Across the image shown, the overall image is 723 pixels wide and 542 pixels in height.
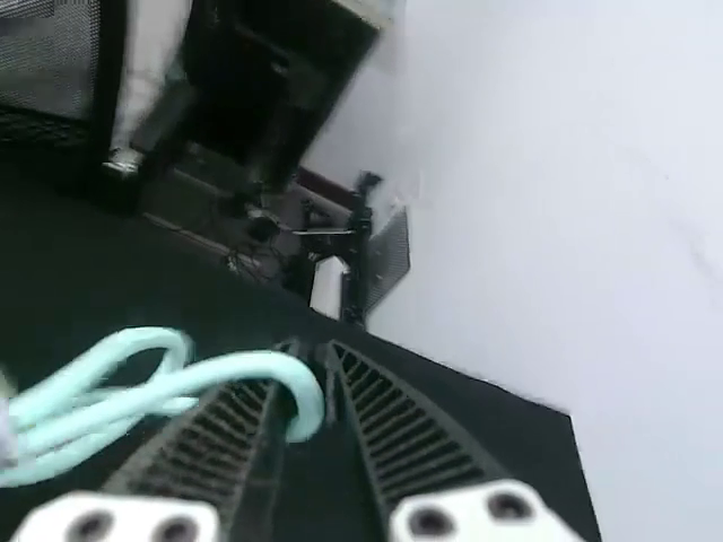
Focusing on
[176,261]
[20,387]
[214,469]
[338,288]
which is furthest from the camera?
[338,288]

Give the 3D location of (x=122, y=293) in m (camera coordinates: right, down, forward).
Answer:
(-0.201, 0.025, 0.444)

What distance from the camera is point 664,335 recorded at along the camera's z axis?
0.559 meters

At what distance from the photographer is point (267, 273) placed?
1357mm

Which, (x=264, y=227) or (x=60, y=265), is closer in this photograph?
(x=60, y=265)

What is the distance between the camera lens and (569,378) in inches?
25.42

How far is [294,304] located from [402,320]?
57.4 centimetres

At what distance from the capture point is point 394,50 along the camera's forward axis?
4.866ft

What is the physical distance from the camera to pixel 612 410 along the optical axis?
22.90 inches

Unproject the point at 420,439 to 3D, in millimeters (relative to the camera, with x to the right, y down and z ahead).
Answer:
(12, 32, 93)

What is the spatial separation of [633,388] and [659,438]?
0.060 metres

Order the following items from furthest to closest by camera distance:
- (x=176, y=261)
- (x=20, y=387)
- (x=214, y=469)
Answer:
(x=176, y=261) > (x=20, y=387) > (x=214, y=469)

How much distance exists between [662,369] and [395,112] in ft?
3.687

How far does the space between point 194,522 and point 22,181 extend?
494mm

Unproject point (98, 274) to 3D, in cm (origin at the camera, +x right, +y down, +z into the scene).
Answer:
(-22.1, 1.0, 44.5)

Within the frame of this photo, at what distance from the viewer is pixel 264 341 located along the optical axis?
0.480 metres

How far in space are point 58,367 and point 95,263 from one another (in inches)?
4.03

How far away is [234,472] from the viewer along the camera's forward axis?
0.087m

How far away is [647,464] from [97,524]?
58.8 cm

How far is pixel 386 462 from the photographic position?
9.0 cm

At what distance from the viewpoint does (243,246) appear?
4.526 ft

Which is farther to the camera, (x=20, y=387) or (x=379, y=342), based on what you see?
(x=379, y=342)

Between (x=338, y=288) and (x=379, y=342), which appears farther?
(x=338, y=288)
